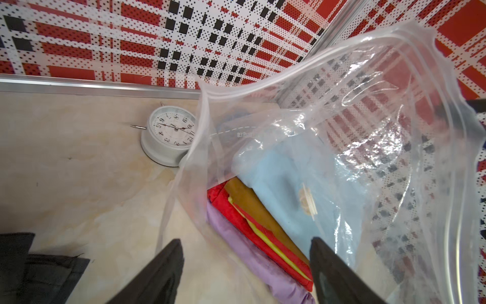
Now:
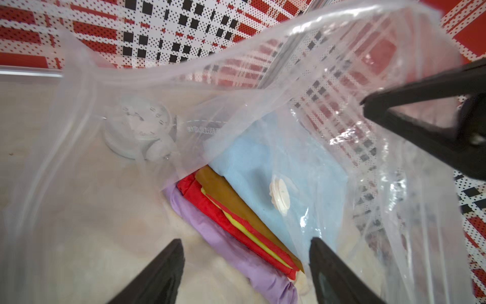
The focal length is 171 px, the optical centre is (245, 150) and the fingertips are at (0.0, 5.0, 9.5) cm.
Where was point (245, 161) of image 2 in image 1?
[272, 175]
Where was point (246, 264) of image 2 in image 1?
[268, 272]
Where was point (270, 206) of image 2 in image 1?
[295, 219]
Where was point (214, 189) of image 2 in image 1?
[242, 199]
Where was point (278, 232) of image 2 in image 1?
[300, 244]
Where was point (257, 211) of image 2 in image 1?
[282, 223]
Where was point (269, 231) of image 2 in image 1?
[291, 242]
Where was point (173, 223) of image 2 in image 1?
[200, 228]
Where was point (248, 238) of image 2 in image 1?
[270, 247]
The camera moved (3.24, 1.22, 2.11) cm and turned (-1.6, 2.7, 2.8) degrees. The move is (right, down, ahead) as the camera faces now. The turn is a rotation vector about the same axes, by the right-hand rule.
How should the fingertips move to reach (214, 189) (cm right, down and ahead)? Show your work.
Match in image 1: (242, 199)
Lens distortion: small
Without the rotation = (242, 199) rotated by (1.6, -2.7, -2.8) degrees = (236, 194)
Parallax in x = 236 − 214 = 22 px
Pixels from centre = 236 − 245 = -9 px
Depth = (focal length × move right − pixels from centre × move ahead) / parallax = (171 × 3.24 − (-9) × 2.11) / 22 = (554.04 − (-18.99)) / 22 = 573.03 / 22 = 26.0 cm
Right of the camera ≈ -4.7 cm
Down from the camera ≈ 5.5 cm
From the fingertips = (right, down, depth) − fingertips = (-4.7, 5.5, 26.0) − (0.0, 5.0, 9.5) = (-4.7, 0.5, 16.5) cm
Would the fingertips close on that exact spot? no
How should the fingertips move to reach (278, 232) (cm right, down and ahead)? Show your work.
Match in image 1: (300, 244)
Lens distortion: small
Without the rotation = (300, 244) rotated by (1.6, -2.7, -2.8) degrees = (295, 234)
Parallax in x = 295 − 278 = 17 px
Pixels from centre = 295 − 245 = 50 px
Depth = (focal length × move right − pixels from centre × move ahead) / parallax = (171 × 3.24 − 50 × 2.11) / 17 = (554.04 − 105.5) / 17 = 448.54 / 17 = 26.4 cm
Right of the camera ≈ 5.0 cm
Down from the camera ≈ 11.8 cm
From the fingertips = (right, down, depth) − fingertips = (5.0, 11.8, 26.4) − (0.0, 5.0, 9.5) = (5.0, 6.8, 16.9) cm
Would the fingertips close on that exact spot? no
